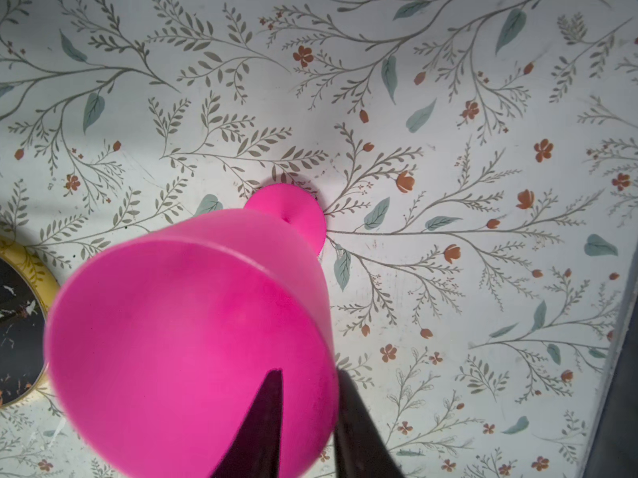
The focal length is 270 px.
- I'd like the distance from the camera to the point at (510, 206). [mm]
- 240 mm
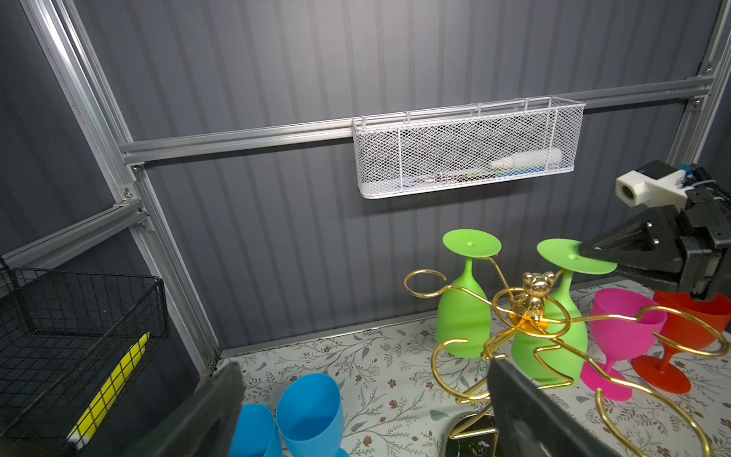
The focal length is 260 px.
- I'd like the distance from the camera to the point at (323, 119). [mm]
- 499 mm
